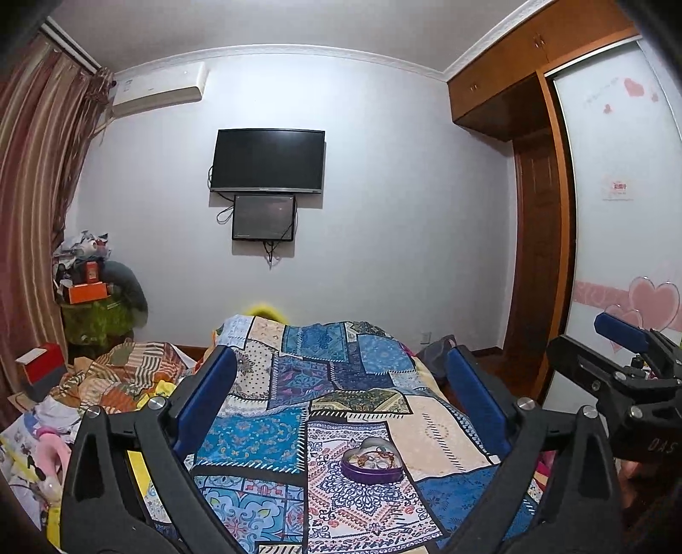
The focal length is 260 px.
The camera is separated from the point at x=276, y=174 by 1.53 meters.
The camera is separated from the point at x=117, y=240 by 1.40 meters.
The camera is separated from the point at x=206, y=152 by 1.48 meters.
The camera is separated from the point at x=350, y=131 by 1.65 meters.
